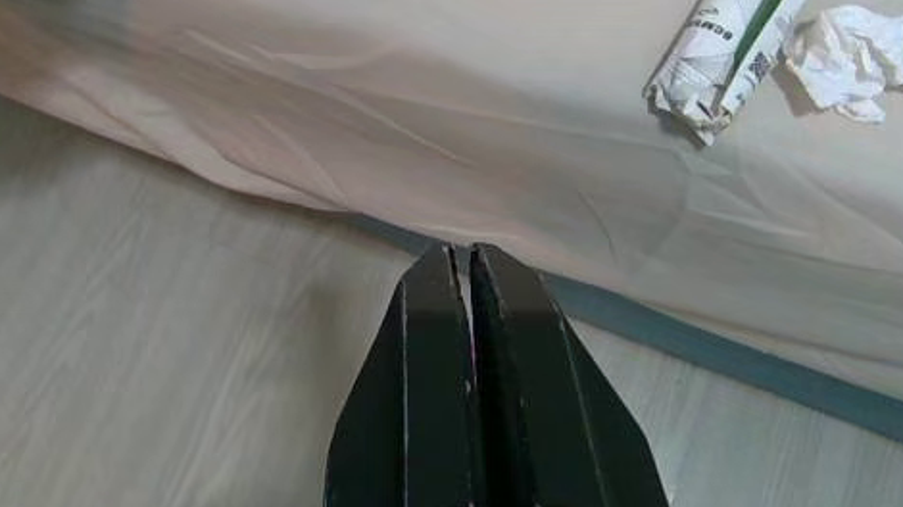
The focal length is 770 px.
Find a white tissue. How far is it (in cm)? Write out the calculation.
Location: (852, 52)
Endpoints: (859, 8), (859, 121)
Size in pixels = 121 − 8 = 113 px
Physical size ≈ 4.3 cm
Depth = focal length × physical size ÷ size in pixels = 770 × 4.3 ÷ 113 = 29.3 cm
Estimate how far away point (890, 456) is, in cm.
65.2
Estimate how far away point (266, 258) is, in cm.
73.9
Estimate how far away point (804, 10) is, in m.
0.29
